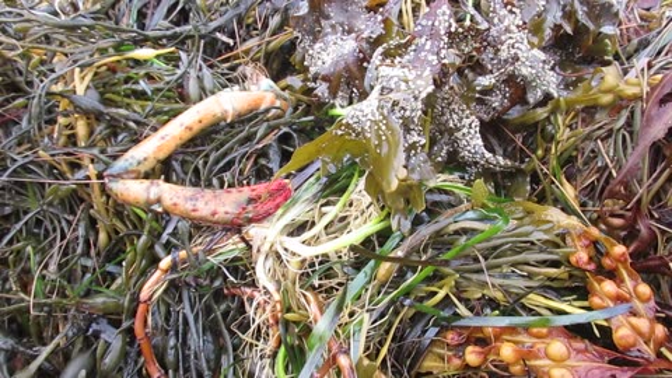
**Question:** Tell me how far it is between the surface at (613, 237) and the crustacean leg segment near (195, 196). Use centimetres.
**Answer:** A straight line from the surface at (613, 237) to the crustacean leg segment near (195, 196) would be 15.7 cm long.

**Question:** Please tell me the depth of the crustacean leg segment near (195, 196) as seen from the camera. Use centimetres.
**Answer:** Along the camera's viewing axis, the crustacean leg segment near (195, 196) is 38.4 cm out.

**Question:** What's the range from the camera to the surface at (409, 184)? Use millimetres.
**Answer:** The camera is separated from the surface at (409, 184) by 375 mm.

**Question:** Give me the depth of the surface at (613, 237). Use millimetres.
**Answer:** The surface at (613, 237) has a depth from the camera of 379 mm.

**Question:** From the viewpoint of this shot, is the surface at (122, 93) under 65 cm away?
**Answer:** Yep

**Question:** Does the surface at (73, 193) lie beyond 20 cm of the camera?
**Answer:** Yep

